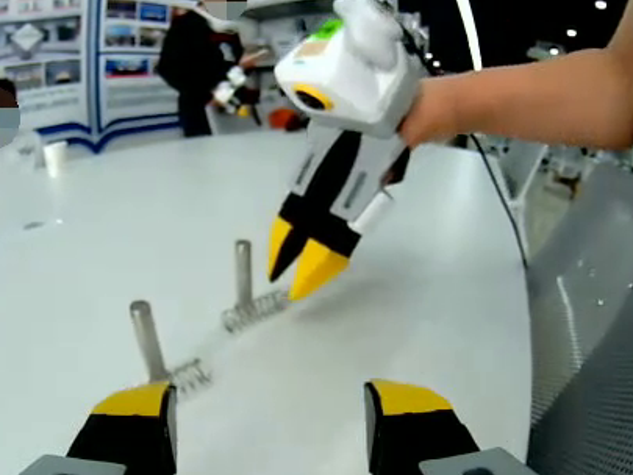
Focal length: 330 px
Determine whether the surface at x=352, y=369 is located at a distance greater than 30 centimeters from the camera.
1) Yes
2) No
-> 2
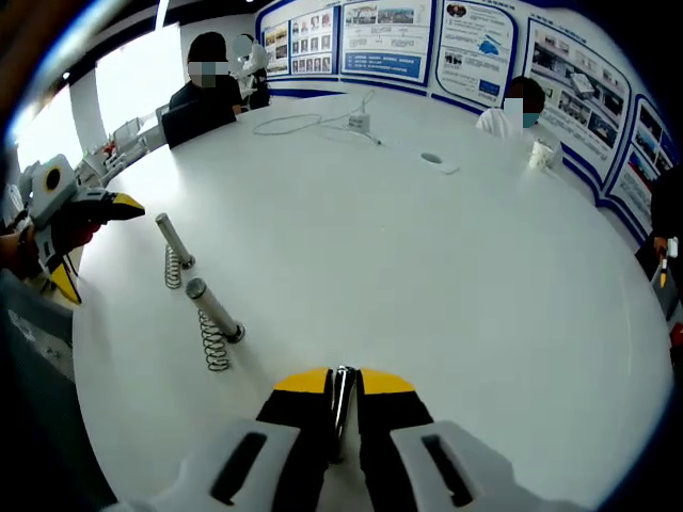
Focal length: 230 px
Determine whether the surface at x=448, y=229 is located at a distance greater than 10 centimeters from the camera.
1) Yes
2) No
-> 1
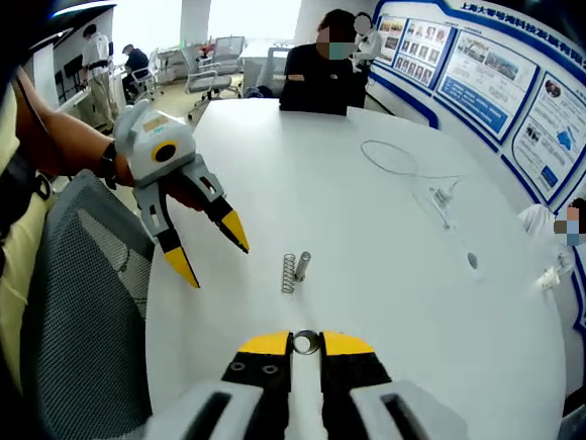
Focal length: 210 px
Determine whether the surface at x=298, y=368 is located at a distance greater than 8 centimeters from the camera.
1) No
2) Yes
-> 2
